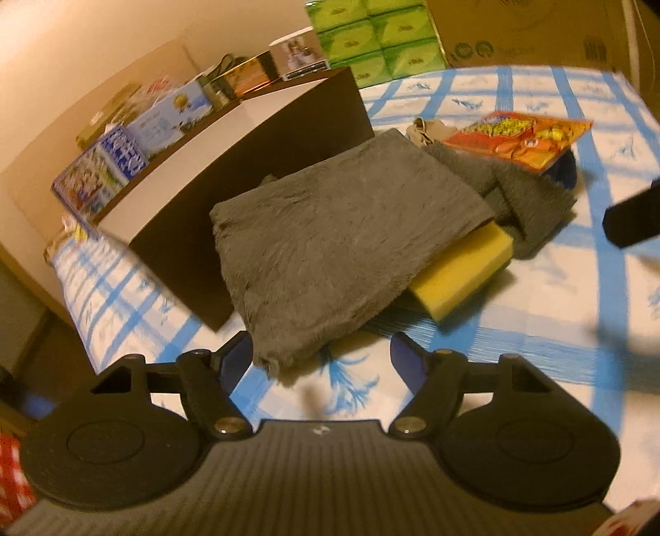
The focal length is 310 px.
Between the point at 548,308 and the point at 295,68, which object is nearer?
the point at 548,308

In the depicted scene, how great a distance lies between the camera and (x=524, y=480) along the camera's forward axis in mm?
35

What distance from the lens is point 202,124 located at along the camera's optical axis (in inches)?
18.00

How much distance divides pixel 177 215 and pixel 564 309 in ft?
0.956

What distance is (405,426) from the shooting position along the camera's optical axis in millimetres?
57

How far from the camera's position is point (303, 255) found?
0.720 feet

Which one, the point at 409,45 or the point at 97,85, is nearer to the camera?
the point at 409,45

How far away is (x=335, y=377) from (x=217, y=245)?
13.2 centimetres

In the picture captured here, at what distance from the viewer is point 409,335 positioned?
0.652 ft

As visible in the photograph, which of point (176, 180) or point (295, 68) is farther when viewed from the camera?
point (295, 68)

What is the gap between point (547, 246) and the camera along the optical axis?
19.2cm

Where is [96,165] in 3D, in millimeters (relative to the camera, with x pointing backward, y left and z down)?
(-667, 631, -272)

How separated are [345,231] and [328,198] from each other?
0.033 metres

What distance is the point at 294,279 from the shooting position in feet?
0.707

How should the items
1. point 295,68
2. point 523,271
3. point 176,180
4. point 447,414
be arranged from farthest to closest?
point 295,68 > point 176,180 > point 523,271 > point 447,414

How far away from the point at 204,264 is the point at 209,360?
0.541 feet

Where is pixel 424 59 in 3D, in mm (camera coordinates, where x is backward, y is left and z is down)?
(-553, -232, -455)

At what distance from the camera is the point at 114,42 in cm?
111.6

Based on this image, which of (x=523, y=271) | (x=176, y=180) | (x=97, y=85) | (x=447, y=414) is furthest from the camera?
(x=97, y=85)

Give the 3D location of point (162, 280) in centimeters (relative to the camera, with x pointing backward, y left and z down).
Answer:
(-22.3, 12.6, 1.5)

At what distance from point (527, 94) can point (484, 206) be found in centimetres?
38.6

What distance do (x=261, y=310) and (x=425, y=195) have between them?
138 mm

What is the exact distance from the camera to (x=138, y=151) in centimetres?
77.1
